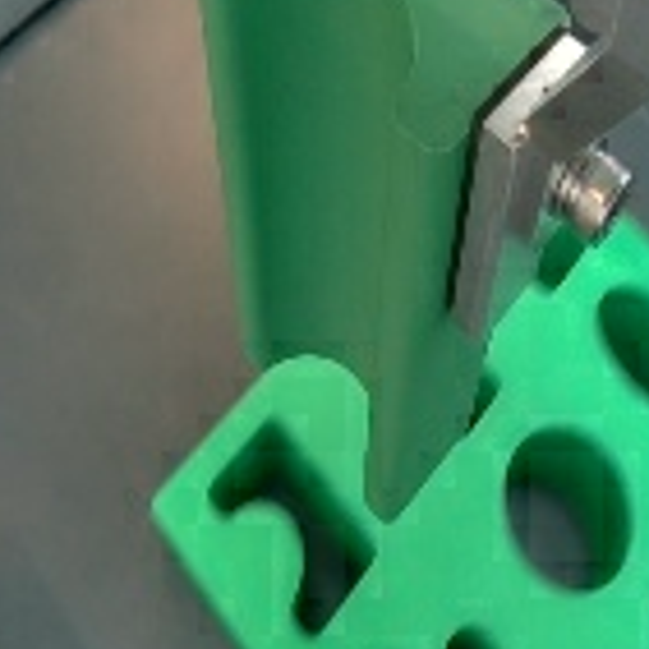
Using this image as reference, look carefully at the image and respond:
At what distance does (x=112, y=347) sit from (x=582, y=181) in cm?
30.2

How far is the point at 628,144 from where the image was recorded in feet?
1.390

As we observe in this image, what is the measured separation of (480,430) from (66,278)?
223 mm

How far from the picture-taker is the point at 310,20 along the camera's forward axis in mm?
132

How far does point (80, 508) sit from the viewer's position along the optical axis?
335 millimetres

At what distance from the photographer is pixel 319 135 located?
145 millimetres

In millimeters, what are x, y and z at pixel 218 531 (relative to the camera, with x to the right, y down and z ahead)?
(-41, 61, 282)

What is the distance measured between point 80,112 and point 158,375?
14.1 cm

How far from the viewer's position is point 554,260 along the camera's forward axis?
35.7 cm

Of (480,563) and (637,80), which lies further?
(480,563)

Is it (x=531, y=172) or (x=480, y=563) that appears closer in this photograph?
(x=531, y=172)

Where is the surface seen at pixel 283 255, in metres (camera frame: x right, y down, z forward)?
(-0.009, -0.012, 0.164)

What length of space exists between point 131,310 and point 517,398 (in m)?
0.197

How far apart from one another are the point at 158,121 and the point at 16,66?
0.310 ft

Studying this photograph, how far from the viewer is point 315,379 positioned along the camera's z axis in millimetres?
308

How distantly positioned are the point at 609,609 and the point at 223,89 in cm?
22.0

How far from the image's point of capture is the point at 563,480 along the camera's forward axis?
0.328 meters

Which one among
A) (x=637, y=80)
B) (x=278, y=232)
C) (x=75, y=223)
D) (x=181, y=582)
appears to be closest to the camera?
(x=637, y=80)

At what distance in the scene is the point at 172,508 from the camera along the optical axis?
28.5 centimetres

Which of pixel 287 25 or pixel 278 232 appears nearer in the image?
pixel 287 25

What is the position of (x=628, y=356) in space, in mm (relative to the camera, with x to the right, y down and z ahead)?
(152, 12, 357)

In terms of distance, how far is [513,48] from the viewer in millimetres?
109

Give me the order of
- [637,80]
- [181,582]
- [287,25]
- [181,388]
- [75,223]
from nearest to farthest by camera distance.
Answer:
[637,80]
[287,25]
[181,582]
[181,388]
[75,223]
